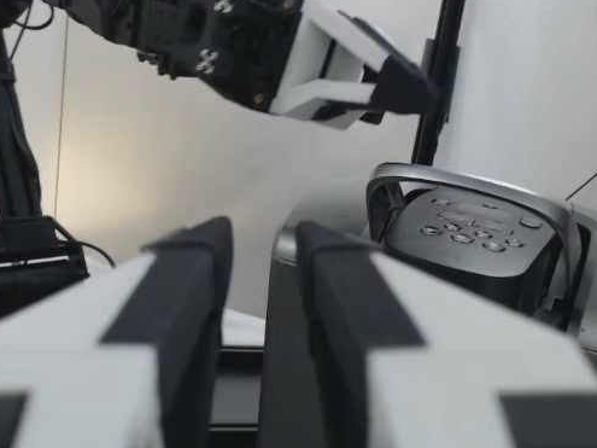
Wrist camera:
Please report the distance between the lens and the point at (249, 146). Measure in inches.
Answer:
38.8 inches
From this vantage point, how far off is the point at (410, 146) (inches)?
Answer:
39.5 inches
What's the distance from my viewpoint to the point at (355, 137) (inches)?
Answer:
39.1 inches
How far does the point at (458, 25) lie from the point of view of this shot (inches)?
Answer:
37.1 inches
